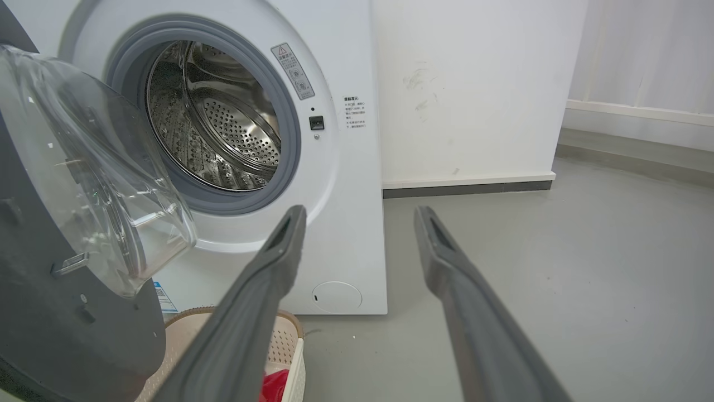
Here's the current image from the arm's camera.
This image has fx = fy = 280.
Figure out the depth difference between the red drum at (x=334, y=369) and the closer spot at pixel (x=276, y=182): This image doesn't seem to have a red drum in it.
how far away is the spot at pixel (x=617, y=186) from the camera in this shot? Approximately 41.6 inches.
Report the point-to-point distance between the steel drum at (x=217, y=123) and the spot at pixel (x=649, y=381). Around 47.6 inches, point to point.
